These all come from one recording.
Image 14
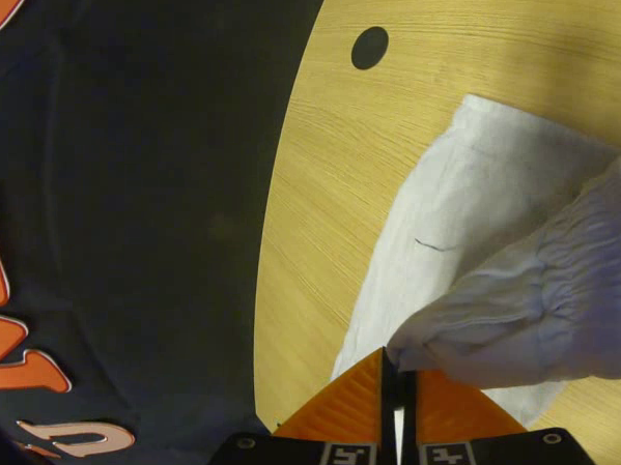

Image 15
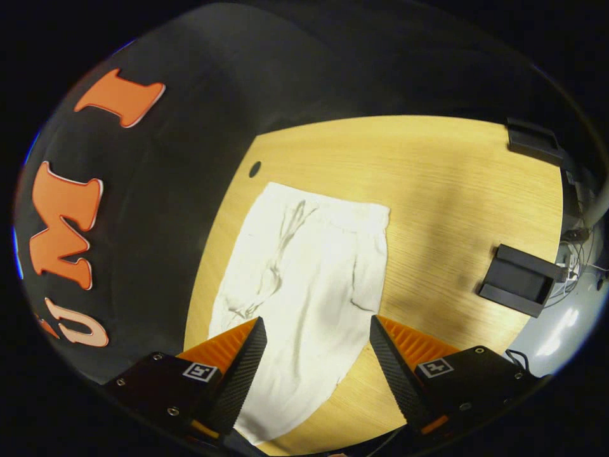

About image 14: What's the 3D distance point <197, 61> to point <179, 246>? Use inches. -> 10.5
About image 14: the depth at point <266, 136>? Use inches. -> 17.5
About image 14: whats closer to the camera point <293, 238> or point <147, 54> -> point <147, 54>
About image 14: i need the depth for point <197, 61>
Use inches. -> 12.7
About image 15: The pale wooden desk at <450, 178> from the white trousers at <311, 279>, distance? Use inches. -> 9.0
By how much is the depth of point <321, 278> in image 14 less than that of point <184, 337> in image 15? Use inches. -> 9.2
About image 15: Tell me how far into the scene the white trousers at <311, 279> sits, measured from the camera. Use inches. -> 10.4
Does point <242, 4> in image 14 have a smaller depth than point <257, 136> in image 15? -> Yes
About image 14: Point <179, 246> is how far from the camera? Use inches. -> 17.1
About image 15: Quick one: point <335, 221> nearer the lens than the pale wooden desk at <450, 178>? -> No
